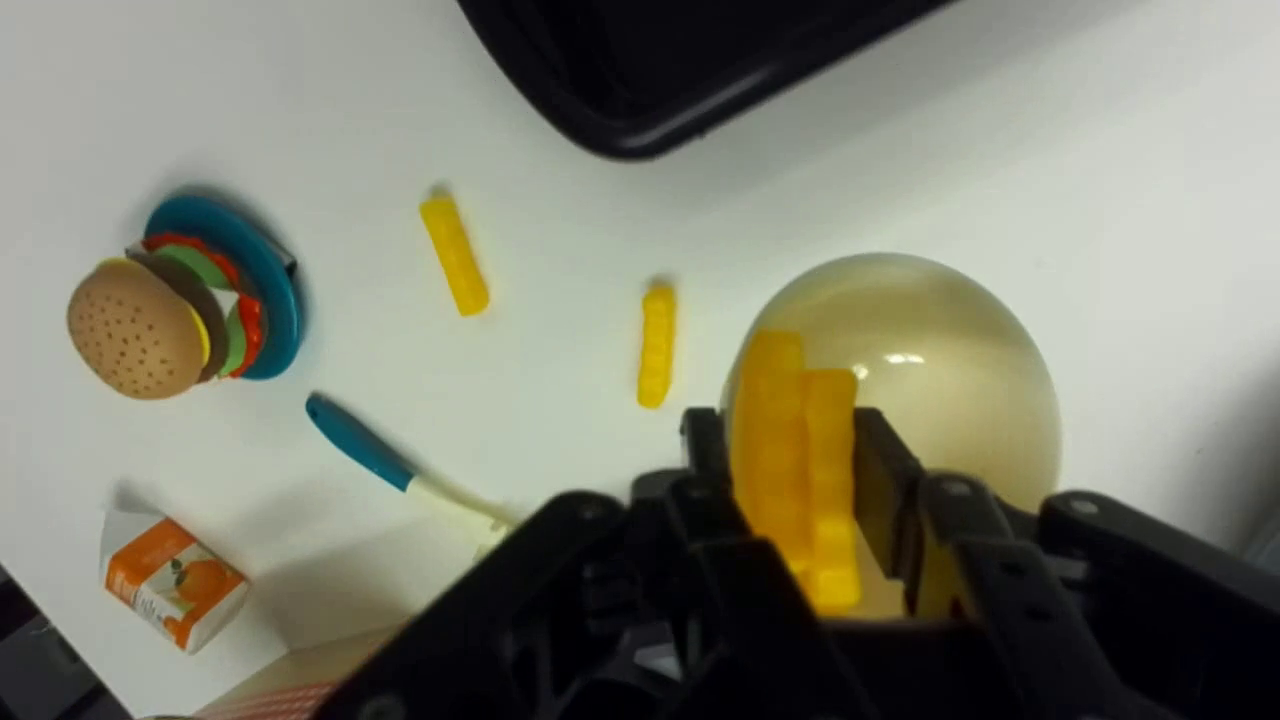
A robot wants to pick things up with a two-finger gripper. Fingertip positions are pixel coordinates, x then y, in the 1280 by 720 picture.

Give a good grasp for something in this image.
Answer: [[363, 473], [384, 419]]

